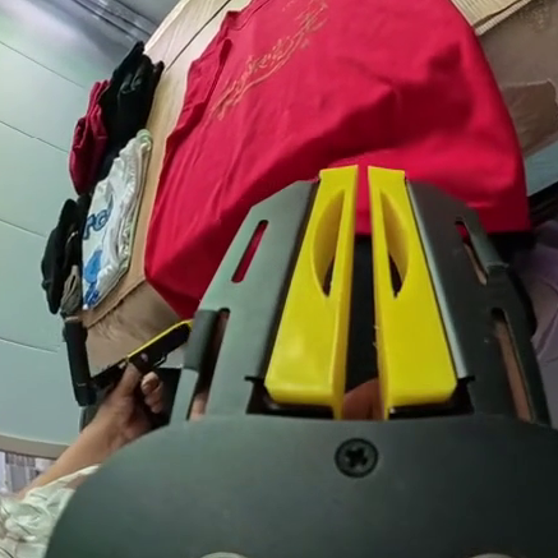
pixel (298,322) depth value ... 8 cm
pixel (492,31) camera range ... 20 cm
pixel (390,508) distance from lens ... 5 cm
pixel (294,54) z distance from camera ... 43 cm
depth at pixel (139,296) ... 68 cm
